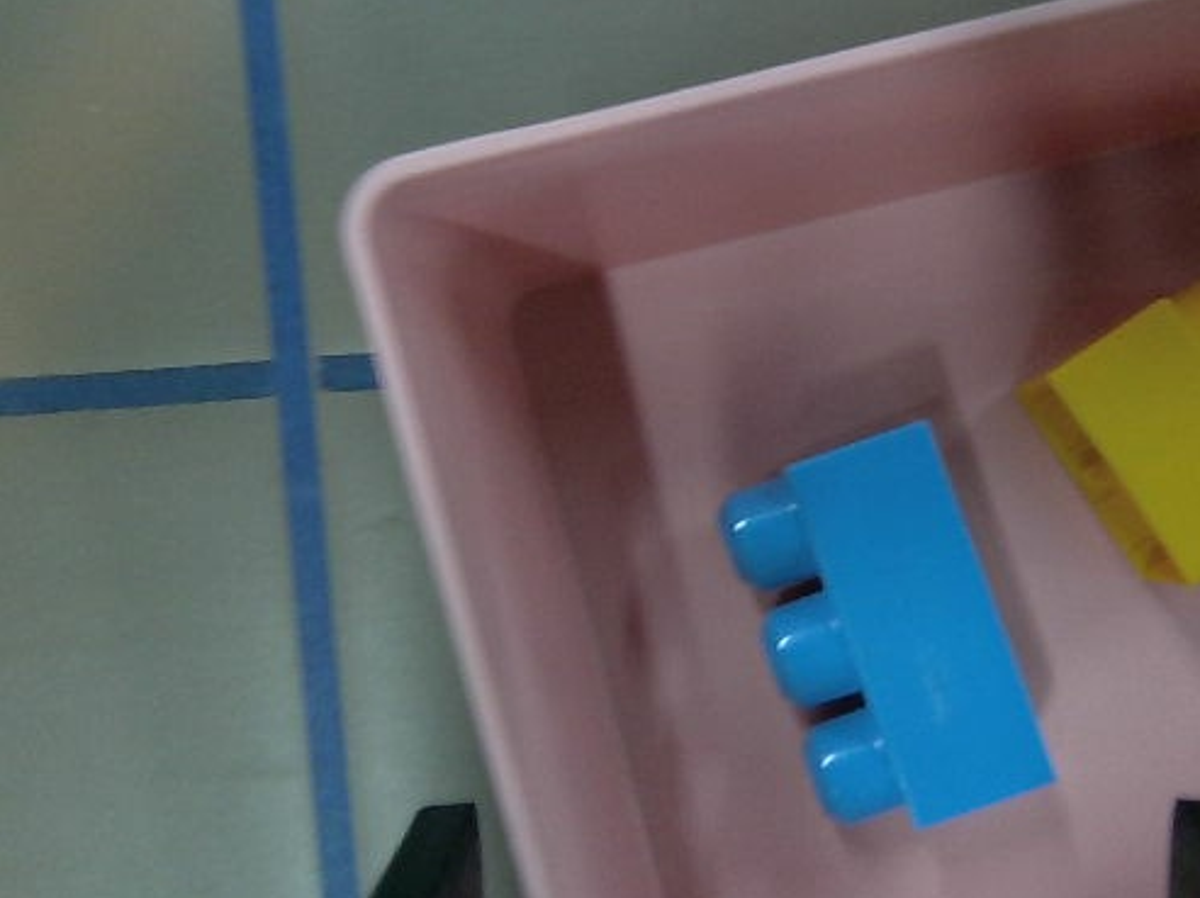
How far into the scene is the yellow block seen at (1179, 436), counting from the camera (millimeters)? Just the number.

280

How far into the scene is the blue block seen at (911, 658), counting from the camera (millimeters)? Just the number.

278

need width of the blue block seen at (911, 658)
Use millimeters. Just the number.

58

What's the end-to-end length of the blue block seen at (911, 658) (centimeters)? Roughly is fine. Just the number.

9

